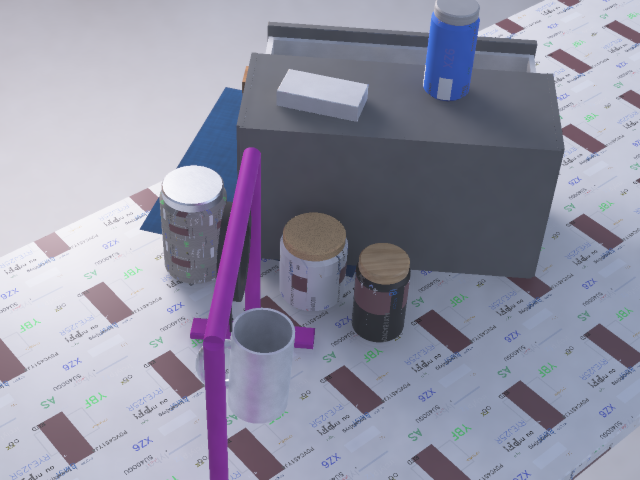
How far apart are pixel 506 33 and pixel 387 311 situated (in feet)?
2.649

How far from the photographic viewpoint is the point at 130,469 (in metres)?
1.284

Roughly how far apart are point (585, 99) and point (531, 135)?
1.638ft

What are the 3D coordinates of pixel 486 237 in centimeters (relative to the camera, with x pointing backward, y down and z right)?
(-149.6, -0.3, 22.5)

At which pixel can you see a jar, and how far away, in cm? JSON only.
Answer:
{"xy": [191, 222], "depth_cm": 142.5}

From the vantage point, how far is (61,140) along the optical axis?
307.5 centimetres

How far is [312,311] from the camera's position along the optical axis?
148.0cm

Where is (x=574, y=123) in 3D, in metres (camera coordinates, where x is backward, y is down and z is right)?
(-1.814, -0.191, 0.417)

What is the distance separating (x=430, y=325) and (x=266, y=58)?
0.426 metres

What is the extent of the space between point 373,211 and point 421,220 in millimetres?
66

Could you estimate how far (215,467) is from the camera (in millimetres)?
1146

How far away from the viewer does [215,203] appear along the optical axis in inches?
56.20

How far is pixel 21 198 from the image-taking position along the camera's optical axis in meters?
2.890

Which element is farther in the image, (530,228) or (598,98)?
(598,98)

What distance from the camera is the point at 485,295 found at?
1.515 m

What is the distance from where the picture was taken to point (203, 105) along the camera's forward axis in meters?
3.220

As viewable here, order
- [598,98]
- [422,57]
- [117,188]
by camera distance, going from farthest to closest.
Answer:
[117,188] → [598,98] → [422,57]

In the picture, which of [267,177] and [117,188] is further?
[117,188]
